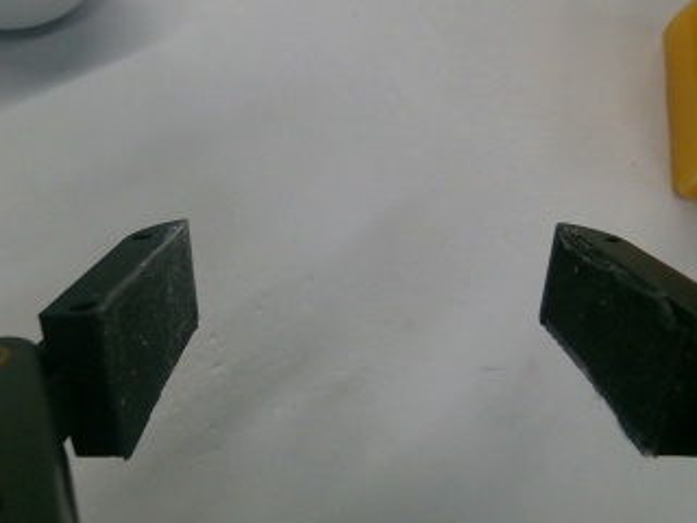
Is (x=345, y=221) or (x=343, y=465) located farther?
(x=345, y=221)

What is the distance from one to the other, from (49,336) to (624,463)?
166 mm

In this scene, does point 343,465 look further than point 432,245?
No

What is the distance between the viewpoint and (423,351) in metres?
0.157

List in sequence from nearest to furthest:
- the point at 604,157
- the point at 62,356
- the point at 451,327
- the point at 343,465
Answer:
1. the point at 62,356
2. the point at 343,465
3. the point at 451,327
4. the point at 604,157

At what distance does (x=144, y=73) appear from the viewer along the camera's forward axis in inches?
7.34

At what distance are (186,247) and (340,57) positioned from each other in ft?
0.450

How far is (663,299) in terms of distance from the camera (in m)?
0.075

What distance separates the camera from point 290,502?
0.134 metres

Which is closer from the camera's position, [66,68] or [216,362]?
[216,362]

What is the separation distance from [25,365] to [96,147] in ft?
0.417

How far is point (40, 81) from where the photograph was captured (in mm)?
178

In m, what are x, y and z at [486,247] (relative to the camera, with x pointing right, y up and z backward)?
(0.051, 0.005, -0.176)

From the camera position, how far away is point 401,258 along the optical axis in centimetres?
17.0

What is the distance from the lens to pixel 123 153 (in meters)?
0.171

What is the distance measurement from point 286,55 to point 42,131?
0.328ft

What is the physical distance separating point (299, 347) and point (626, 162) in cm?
16.1

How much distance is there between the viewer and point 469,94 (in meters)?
0.206

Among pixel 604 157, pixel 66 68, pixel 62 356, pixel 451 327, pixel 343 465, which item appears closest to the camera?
pixel 62 356

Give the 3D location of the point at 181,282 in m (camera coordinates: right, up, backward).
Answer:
(-0.035, -0.004, -0.099)

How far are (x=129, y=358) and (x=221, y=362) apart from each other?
7.2 centimetres

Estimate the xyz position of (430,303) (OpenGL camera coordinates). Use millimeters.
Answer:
(28, -15, -164)

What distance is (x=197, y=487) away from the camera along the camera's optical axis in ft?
0.434
